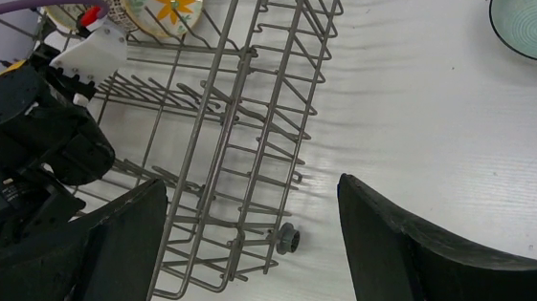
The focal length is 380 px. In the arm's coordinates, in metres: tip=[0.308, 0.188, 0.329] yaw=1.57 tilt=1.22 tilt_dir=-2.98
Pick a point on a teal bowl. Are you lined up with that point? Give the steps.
Teal bowl: at (529, 1)
Going straight down, the gripper lands at: (374, 229)
Offset right in the image ≈ 0.181 m
Offset up in the image ≈ 0.212 m
Image right, in the arm's axes = (cos(yaw), sin(yaw)) = (cos(1.57), sin(1.57)) = (0.001, 1.000)
Image up, in the arm's axes = (-sin(yaw), cos(yaw)) = (-1.000, 0.001)
Move = offset right * image right + offset up * image up = 0.181 * (0.001, 1.000) + 0.212 * (-1.000, 0.001) = (-0.212, 0.181) m
New position = tip + move = (0.308, 0.188) + (-0.212, 0.181) = (0.096, 0.369) m
Distance to move = sqrt((-0.212)^2 + 0.181^2) = 0.279 m
Lined up (within 0.02 m)? 0.279 >= 0.02, so no
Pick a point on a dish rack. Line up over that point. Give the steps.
Dish rack: at (170, 128)
Going straight down, the gripper lands at: (374, 229)
Offset right in the image ≈ -0.254 m
Offset up in the image ≈ 0.144 m
Image right, in the arm's axes = (cos(yaw), sin(yaw)) = (cos(1.57), sin(1.57)) = (0.001, 1.000)
Image up, in the arm's axes = (-sin(yaw), cos(yaw)) = (-1.000, 0.001)
Move = offset right * image right + offset up * image up = -0.254 * (0.001, 1.000) + 0.144 * (-1.000, 0.001) = (-0.144, -0.254) m
New position = tip + move = (0.308, 0.188) + (-0.144, -0.254) = (0.164, -0.066) m
Distance to move = sqrt((-0.144)^2 + (-0.254)^2) = 0.292 m
Already lined up (within 0.02 m)? 0.292 >= 0.02, so no
